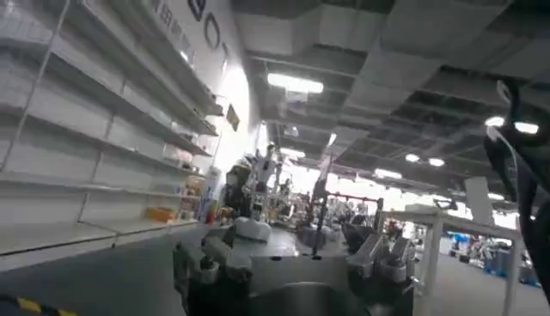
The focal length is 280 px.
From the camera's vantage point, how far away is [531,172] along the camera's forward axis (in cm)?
73.8

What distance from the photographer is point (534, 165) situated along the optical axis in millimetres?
736
